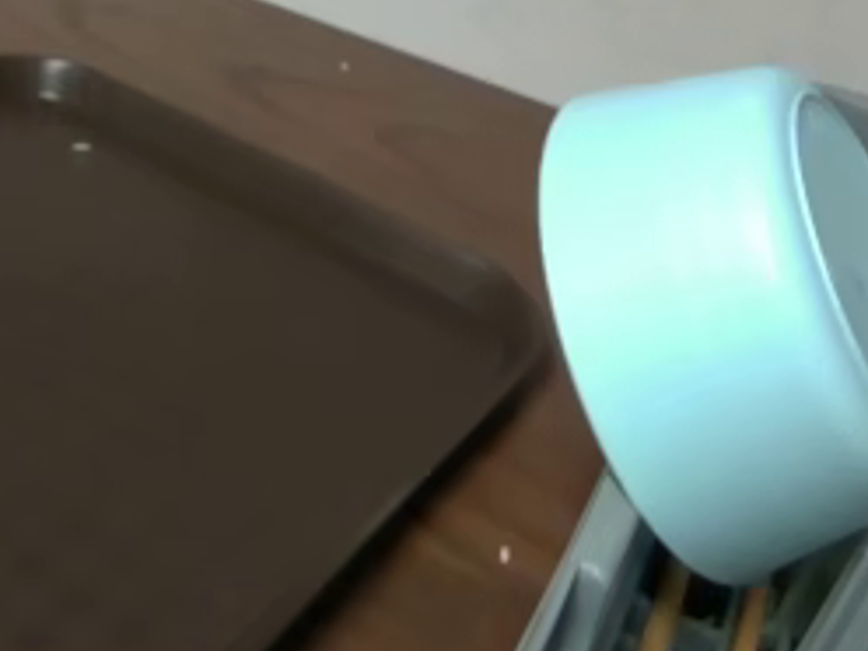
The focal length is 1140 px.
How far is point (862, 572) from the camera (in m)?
0.238
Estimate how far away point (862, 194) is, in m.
0.264
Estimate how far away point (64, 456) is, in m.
0.338
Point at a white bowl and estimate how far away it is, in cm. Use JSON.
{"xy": [747, 327], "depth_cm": 21.2}
